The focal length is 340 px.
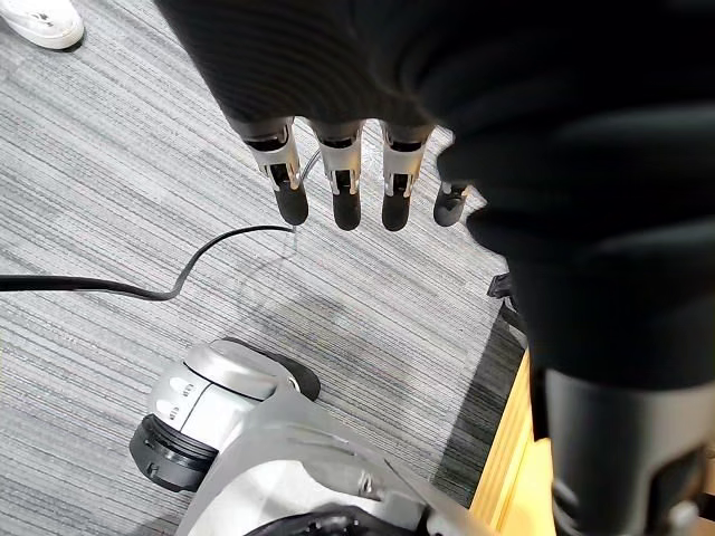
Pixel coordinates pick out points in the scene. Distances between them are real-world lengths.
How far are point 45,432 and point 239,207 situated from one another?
0.412 meters

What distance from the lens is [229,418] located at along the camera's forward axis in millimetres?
243

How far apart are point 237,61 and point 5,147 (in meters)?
0.655

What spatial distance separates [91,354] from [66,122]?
0.353 m

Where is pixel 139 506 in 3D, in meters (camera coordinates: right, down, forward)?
(-0.316, 0.316, 0.467)

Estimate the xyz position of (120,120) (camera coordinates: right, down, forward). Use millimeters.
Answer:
(-392, -252, 536)

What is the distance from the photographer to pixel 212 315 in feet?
1.771

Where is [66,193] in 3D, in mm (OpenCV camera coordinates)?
(-443, -125, 497)

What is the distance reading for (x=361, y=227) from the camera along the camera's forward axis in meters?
0.662

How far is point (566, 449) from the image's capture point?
0.062 meters

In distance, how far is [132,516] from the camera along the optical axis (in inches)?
18.22

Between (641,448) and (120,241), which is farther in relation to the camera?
(120,241)

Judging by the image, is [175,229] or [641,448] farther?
[175,229]

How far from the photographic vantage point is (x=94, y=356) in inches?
18.80

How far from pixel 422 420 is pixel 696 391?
0.645m

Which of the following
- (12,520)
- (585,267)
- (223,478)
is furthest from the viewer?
(12,520)

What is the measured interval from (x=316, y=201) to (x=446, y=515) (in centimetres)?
59.9

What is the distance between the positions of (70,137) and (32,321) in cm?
27.6

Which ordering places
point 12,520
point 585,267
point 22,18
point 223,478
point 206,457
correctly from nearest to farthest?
1. point 585,267
2. point 223,478
3. point 206,457
4. point 12,520
5. point 22,18

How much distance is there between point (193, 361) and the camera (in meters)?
0.260

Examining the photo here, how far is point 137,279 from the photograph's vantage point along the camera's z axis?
510mm

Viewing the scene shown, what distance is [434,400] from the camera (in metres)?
0.650

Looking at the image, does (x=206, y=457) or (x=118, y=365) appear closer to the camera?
(x=206, y=457)
